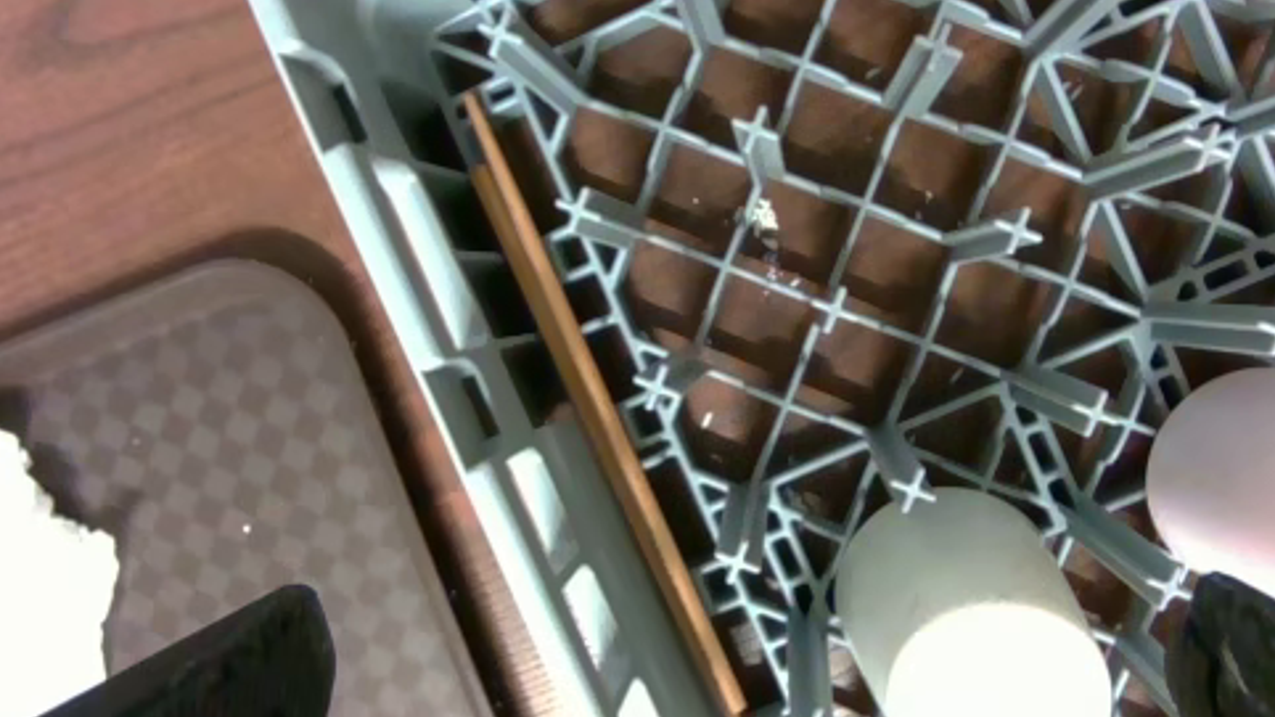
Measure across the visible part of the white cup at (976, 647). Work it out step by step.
Real size ~ 6.0 cm
Edge pixels: (877, 697), (1076, 598)
Size in pixels = sqrt((1076 - 877)**2 + (697 - 598)**2) = 222 px
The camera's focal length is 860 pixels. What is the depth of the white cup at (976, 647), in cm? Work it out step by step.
Depth = focal length * real size / size in pixels = 860 * 6.0 / 222 = 23.2 cm
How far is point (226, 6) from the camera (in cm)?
33.7
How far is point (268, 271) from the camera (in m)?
0.330
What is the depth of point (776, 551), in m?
0.320
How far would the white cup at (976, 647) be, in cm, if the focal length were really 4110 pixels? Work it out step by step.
Depth = focal length * real size / size in pixels = 4110 * 6.0 / 222 = 111.1 cm
